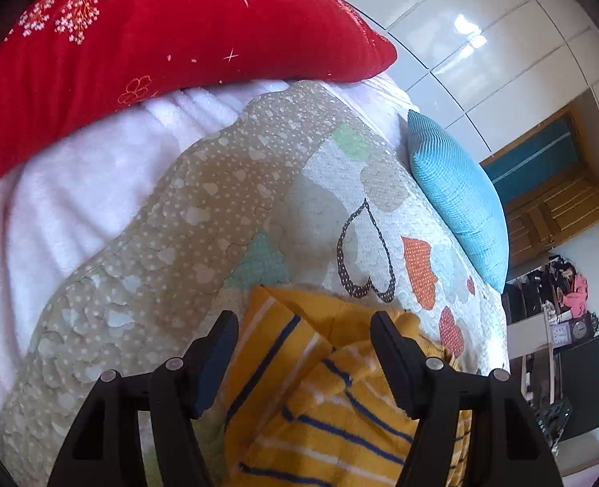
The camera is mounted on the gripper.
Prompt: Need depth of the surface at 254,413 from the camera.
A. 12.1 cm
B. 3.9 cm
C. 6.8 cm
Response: A. 12.1 cm

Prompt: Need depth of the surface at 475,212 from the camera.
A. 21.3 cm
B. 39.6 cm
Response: B. 39.6 cm

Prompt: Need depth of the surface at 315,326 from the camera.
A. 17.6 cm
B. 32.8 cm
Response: A. 17.6 cm

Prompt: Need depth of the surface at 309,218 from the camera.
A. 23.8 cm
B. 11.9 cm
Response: A. 23.8 cm

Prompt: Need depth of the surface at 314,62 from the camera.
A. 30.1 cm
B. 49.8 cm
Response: A. 30.1 cm

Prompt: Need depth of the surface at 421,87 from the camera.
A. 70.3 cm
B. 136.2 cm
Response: B. 136.2 cm

